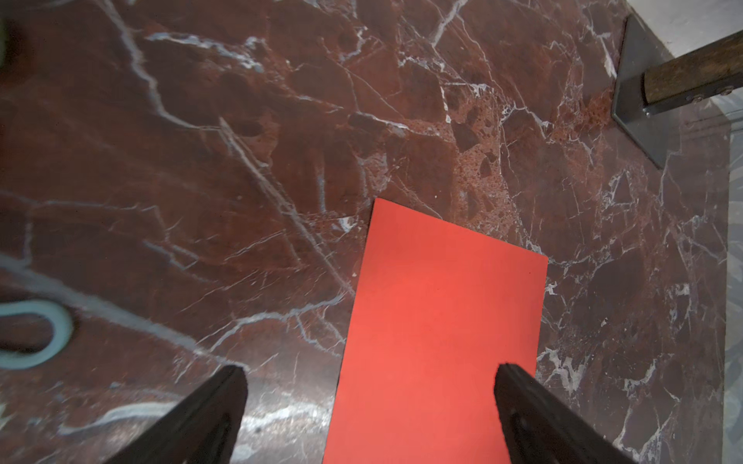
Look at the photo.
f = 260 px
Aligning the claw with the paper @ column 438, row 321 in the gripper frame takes 2.1 inches to the right and 2.5 inches down.
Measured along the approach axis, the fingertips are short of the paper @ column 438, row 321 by 3.5 inches.
